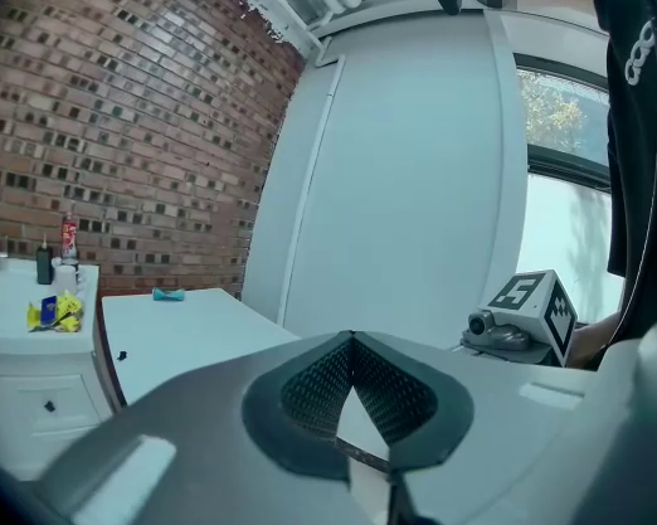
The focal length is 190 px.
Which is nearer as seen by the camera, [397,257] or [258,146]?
[397,257]

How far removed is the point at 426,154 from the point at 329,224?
54.5 centimetres

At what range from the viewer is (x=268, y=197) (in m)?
1.160

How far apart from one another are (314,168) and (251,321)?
2.687ft

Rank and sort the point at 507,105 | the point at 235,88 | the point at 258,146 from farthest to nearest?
1. the point at 258,146
2. the point at 235,88
3. the point at 507,105

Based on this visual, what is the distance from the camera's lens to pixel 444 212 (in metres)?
0.626

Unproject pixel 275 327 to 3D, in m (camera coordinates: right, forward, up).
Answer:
(-0.230, 0.798, -0.280)

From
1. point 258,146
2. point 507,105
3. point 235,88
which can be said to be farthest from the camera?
point 258,146

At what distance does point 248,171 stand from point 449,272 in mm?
1211

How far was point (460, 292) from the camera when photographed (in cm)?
60.6

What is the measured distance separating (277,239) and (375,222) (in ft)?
1.974

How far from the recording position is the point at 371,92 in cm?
76.0

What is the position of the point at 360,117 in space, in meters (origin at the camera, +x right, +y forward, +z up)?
(0.149, 0.803, 0.742)

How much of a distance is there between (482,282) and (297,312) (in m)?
0.875

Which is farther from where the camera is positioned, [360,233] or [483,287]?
[360,233]

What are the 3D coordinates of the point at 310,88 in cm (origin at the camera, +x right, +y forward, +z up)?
(-16.0, 99.6, 117.4)

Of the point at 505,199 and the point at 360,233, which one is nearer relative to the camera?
the point at 505,199

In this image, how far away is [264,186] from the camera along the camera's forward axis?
1183 millimetres

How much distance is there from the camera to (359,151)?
81.2cm

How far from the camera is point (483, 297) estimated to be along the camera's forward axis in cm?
53.2

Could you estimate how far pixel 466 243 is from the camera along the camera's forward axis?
1.931 feet

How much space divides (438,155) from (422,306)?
2.040 ft

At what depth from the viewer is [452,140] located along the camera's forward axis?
1.912 ft
